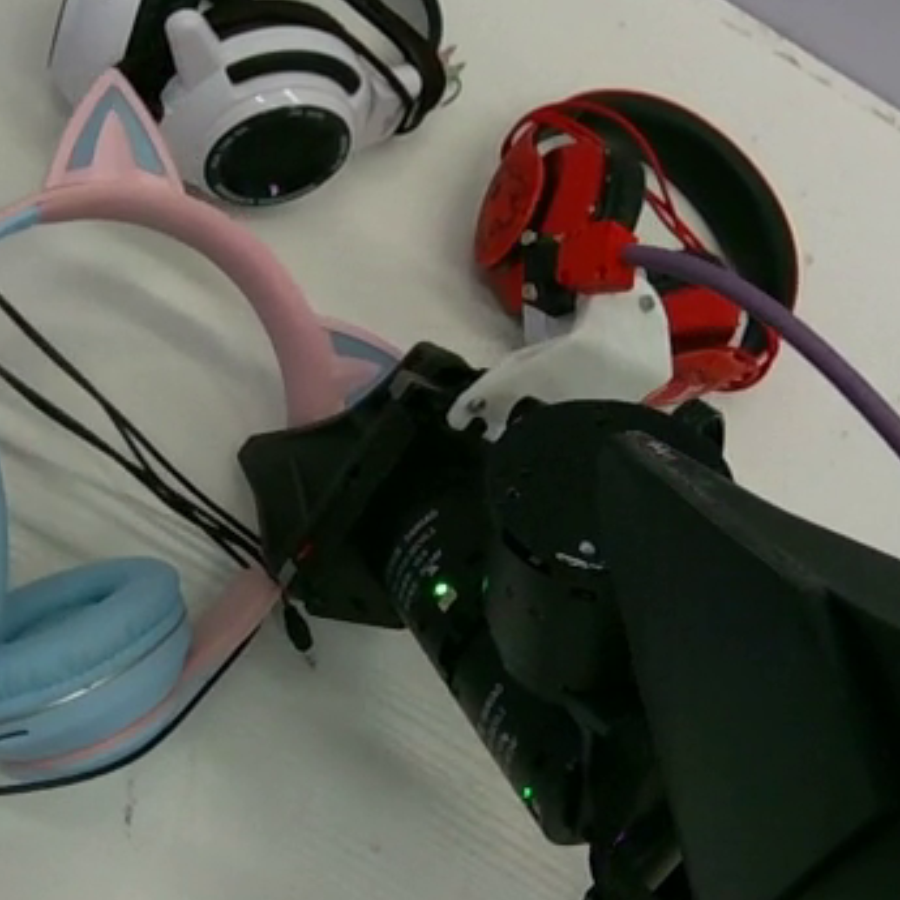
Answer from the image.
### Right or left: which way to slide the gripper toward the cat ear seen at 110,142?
left

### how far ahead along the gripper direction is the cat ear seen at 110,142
196 mm

